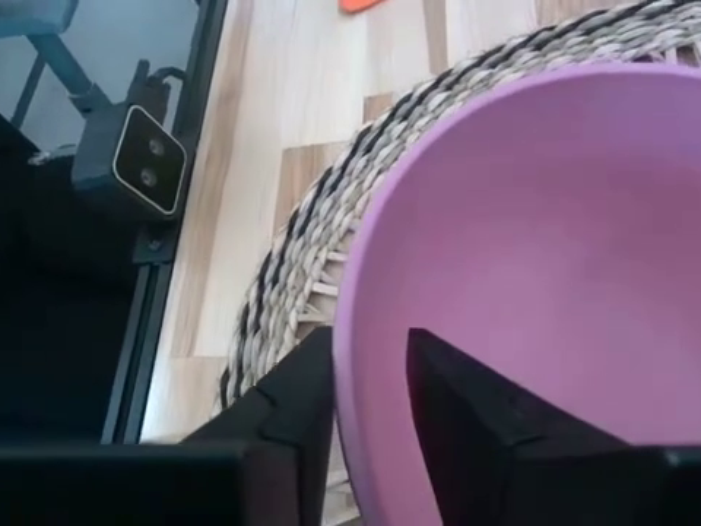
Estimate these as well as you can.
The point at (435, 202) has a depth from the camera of 0.125m.
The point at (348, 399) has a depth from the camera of 0.088m.
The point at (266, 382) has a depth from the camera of 0.077m.
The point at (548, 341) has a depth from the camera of 0.147m.
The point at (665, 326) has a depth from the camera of 0.143m.
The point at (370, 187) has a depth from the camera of 0.218m.
